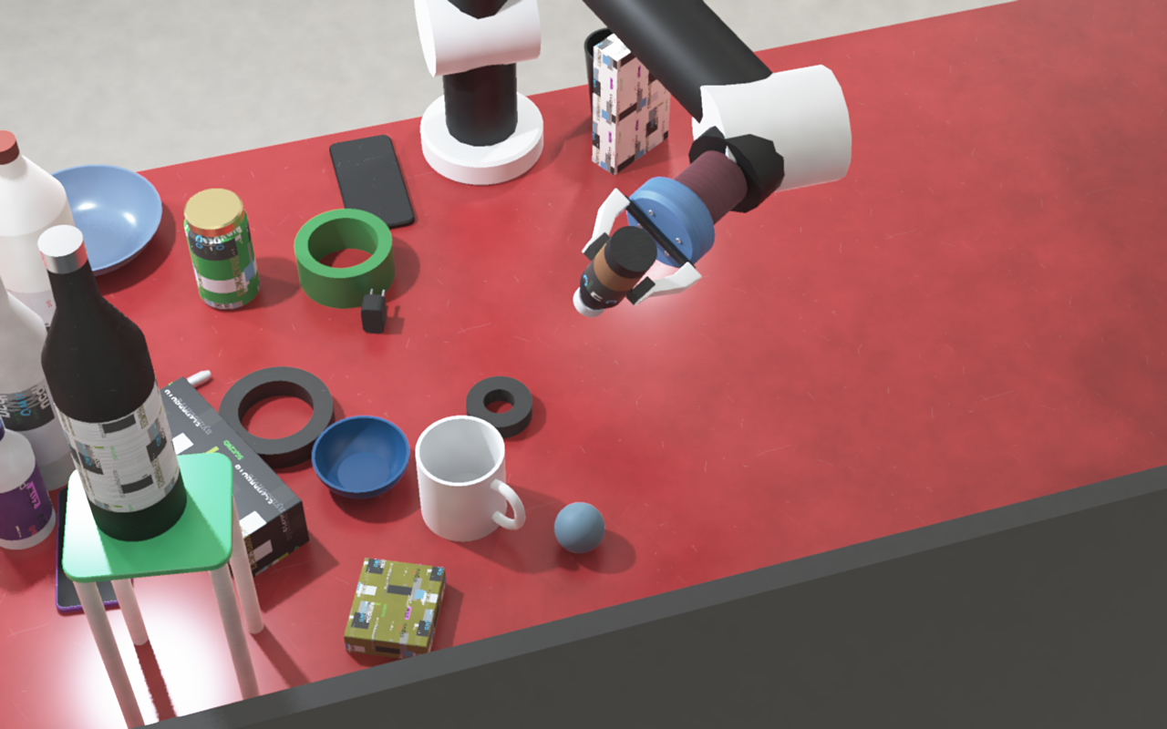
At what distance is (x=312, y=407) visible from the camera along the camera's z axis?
1838 mm

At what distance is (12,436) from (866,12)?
8.160 ft

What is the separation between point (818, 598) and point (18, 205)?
84.3 cm

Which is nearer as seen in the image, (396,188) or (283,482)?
(283,482)

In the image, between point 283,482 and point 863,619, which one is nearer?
point 863,619

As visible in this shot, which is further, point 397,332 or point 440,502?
point 397,332

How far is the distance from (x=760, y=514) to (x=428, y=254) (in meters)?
0.493

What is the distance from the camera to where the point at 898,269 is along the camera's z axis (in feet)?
6.485

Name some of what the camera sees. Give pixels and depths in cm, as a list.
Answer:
- phone (372,179): 205.2 cm
- jar (222,249): 185.5 cm

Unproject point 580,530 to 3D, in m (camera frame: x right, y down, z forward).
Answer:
(-0.003, 0.156, 1.692)

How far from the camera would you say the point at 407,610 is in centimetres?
165.1

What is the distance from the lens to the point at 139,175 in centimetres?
200.3

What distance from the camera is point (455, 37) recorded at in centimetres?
191.1

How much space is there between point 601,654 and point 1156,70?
4.217ft

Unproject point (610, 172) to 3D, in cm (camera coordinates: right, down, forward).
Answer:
(3.1, -22.1, 207.2)

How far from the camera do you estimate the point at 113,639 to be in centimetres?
149.1

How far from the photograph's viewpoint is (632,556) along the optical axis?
172.5 centimetres

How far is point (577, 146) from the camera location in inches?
82.81
